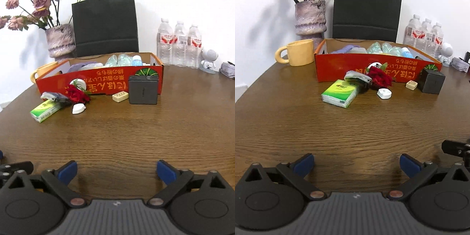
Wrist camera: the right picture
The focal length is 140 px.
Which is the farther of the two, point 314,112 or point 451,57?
point 451,57

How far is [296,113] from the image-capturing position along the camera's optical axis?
22.0cm

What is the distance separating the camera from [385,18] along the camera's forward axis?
40.0 cm

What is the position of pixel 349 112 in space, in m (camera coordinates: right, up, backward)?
(-0.005, 0.008, -0.223)

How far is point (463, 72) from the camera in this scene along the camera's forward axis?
56.4cm

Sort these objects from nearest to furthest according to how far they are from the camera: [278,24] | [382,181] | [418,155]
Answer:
[382,181] → [418,155] → [278,24]

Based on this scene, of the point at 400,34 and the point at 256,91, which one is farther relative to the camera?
the point at 400,34

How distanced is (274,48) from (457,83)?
0.845m

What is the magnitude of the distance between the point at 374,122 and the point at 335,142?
2.73 inches

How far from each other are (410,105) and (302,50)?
0.351 metres

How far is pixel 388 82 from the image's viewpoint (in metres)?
0.259

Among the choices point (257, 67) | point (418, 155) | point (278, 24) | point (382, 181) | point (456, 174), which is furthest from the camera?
point (257, 67)

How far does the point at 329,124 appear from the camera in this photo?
0.202 meters

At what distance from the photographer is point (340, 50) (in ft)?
1.252

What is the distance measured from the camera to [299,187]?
6.4 centimetres

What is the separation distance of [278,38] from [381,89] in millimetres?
591

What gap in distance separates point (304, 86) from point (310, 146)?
17.1cm

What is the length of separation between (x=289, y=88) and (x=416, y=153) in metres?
0.287

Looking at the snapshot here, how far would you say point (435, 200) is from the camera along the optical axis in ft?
0.149

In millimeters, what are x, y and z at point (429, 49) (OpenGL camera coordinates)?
(385, 351, -543)

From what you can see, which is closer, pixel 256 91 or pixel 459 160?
pixel 459 160

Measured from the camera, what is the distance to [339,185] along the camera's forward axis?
132mm

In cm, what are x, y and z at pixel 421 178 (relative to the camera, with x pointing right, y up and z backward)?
(4.2, -3.7, -6.9)
